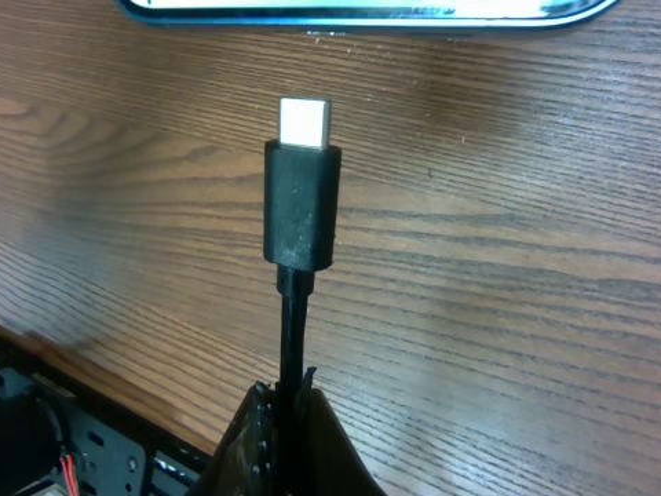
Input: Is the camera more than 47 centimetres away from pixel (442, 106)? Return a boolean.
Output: false
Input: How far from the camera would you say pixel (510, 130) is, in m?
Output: 0.221 metres
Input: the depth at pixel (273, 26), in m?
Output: 0.259 metres
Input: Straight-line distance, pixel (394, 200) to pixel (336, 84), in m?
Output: 0.072 metres
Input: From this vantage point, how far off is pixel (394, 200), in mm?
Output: 243 millimetres
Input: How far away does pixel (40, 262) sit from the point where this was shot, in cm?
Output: 34.9 centimetres
